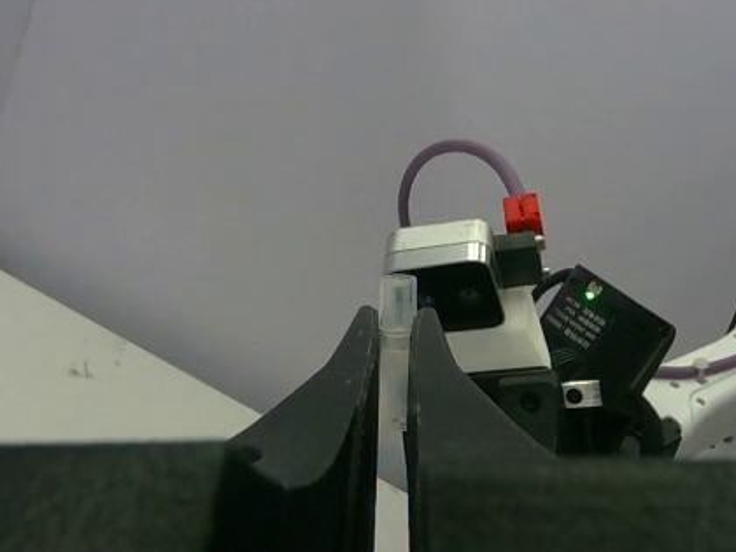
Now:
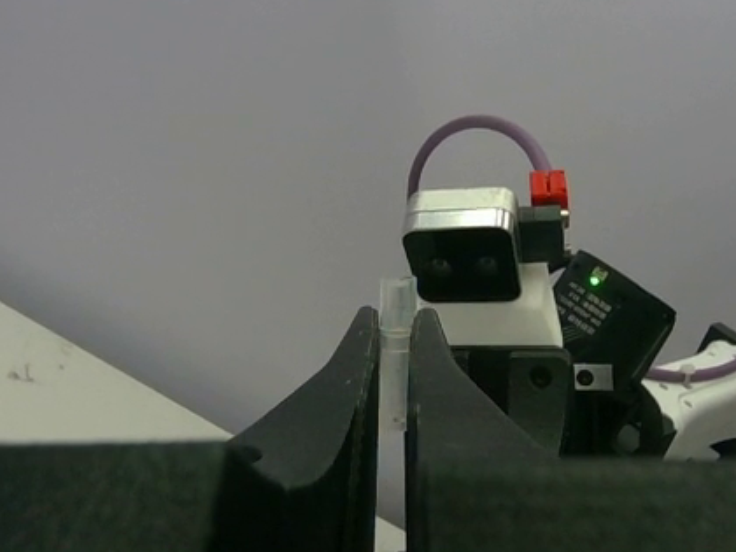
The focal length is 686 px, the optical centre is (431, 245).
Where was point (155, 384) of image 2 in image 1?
[206, 378]
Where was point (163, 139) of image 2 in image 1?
[204, 141]
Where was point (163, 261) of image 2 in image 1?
[209, 260]
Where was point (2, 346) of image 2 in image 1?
[62, 344]
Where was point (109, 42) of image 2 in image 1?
[149, 51]
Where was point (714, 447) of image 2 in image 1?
out of view
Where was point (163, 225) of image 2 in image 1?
[207, 224]
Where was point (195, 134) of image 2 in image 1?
[233, 135]
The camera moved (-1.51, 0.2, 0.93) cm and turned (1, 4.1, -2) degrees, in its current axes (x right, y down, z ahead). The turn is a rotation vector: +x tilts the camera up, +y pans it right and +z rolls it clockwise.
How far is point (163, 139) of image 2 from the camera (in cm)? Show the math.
Match in image 1: (204, 141)
Lens distortion: small
Corrected for the turn = (204, 141) rotated by (-1, -4.1, 2) degrees = (153, 142)
Disparity in x = 153 - 163 = -10 px
Pixels from centre = 153 - 431 = -278 px
Depth = (focal length * move right - pixels from centre * move ahead) / disparity = (686 * (-1.51) - (-278) * 0.93) / (-10) = (-1035.86 - (-258.54)) / (-10) = -777.32 / (-10) = 77.7 cm
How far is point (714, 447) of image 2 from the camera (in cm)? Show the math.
Match in image 1: out of view, so can't triangulate
Depth ~ 48.4 cm
